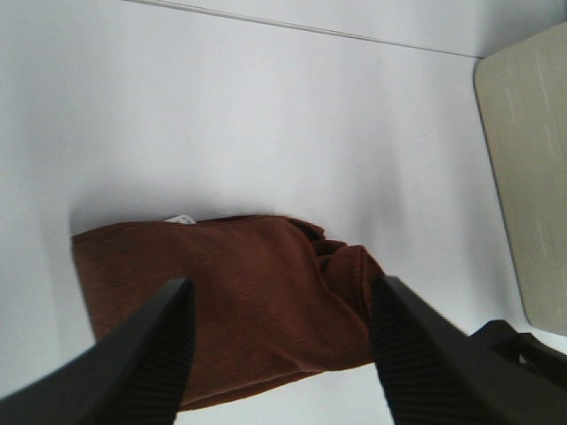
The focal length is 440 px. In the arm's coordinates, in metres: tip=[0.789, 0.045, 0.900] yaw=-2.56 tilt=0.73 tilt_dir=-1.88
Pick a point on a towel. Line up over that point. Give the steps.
Towel: pixel (238, 292)
Going straight down, the gripper lands at: (120, 262)
Gap right in the image ≈ 0.068 m
Gap up in the image ≈ -0.020 m
Image right, in the arm's axes = (cos(yaw), sin(yaw)) = (cos(-2.56), sin(-2.56)) = (-0.836, -0.549)
Image up, in the arm's axes = (-sin(yaw), cos(yaw)) = (0.549, -0.836)
Move = gap right × image right + gap up × image up = 0.068 × (-0.836, -0.549) + (-0.020) × (0.549, -0.836) = (-0.068, -0.021) m
Target = tip + move = (0.789, 0.045) + (-0.068, -0.021) = (0.721, 0.024) m
Distance to move = √((-0.068)² + (-0.021)²) = 0.071 m
Already lined up (within 0.02 m)? 0.071 ≥ 0.02, so no
